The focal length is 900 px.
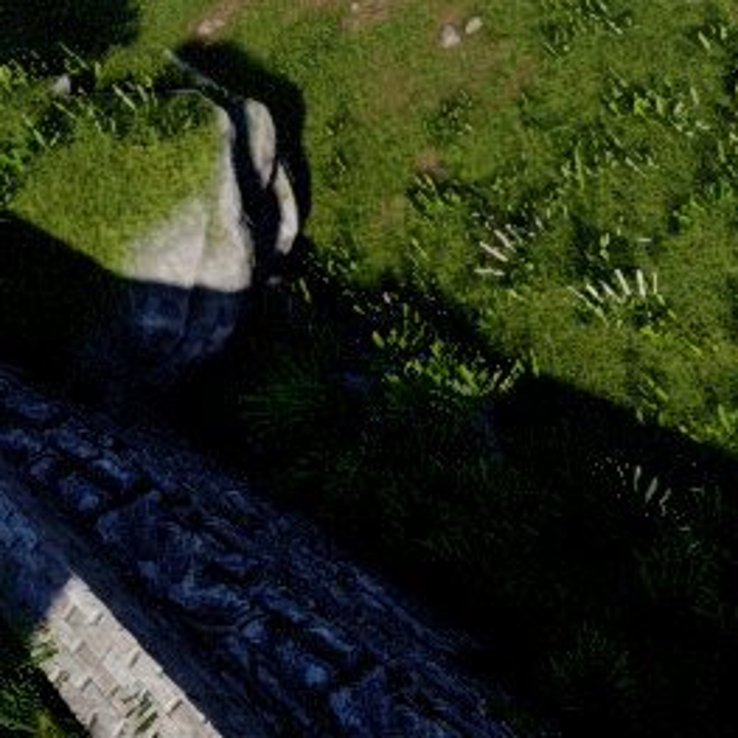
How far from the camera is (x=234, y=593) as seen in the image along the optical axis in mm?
6425

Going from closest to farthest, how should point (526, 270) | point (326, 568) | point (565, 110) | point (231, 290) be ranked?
point (326, 568)
point (231, 290)
point (526, 270)
point (565, 110)

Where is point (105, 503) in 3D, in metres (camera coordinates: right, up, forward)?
(-2.06, -1.04, 7.02)

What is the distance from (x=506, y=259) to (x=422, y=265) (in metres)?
1.65

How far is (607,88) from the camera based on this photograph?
1170 cm

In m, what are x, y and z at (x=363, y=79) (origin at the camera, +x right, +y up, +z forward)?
(-0.07, 4.48, 13.70)

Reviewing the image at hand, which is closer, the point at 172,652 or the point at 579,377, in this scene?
the point at 172,652

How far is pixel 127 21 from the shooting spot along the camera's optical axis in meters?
17.8

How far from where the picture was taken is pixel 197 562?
6.69 meters

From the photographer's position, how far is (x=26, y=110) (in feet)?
35.0

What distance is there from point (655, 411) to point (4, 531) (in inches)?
253

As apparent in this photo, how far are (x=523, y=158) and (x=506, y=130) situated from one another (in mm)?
960

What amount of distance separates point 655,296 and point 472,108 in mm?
3807

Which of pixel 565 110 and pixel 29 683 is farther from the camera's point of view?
pixel 565 110

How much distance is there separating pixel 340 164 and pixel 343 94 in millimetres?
1650

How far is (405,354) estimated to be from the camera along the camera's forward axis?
35.8 ft

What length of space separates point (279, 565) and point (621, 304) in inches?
204

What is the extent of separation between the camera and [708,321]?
997cm

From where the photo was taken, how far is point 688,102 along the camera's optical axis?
11134mm

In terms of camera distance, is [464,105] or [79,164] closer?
[79,164]

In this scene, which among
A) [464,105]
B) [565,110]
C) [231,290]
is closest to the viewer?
[231,290]

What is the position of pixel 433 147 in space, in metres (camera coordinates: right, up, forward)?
(0.83, 3.01, 12.25)

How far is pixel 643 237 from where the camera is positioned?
10635 millimetres
